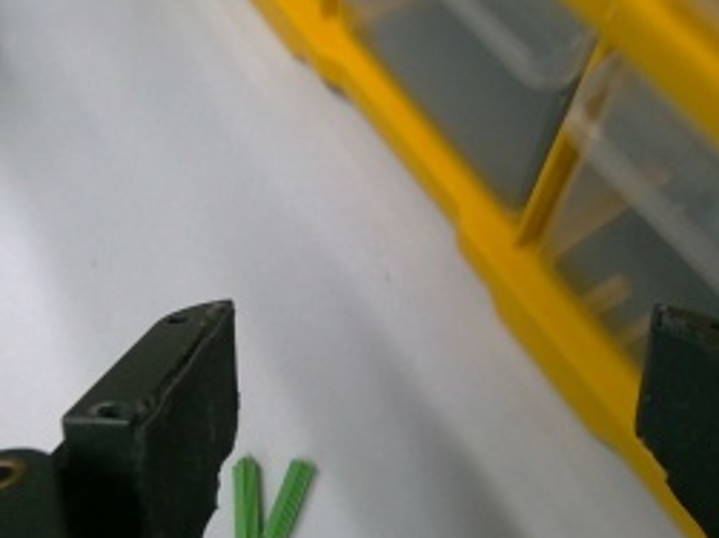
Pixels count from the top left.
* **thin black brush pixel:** Not in view
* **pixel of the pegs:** (x=247, y=505)
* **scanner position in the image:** Not in this picture
